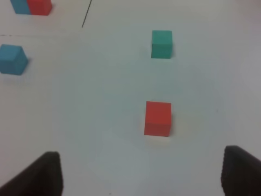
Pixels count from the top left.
Q1. how far is the loose red cube @ (x=158, y=118) in front of gripper along the direction its pointing
A: 56.9 centimetres
B: 36.6 centimetres
C: 23.5 centimetres
D: 88.6 centimetres
A1. C

Q2. Given the gripper's current pointing direction, how far ahead of the fingertips is the loose teal-green cube @ (x=162, y=44)?
A: 77.6 centimetres
B: 39.5 centimetres
A2. B

Q3. how much left or right till im lined up with the loose red cube @ (x=158, y=118)
A: 4.6 centimetres right
B: 4.6 centimetres left
A3. A

Q4. Gripper aimed at the loose teal-green cube @ (x=162, y=44), within 5.1 centimetres?
A: No
B: Yes
A4. A

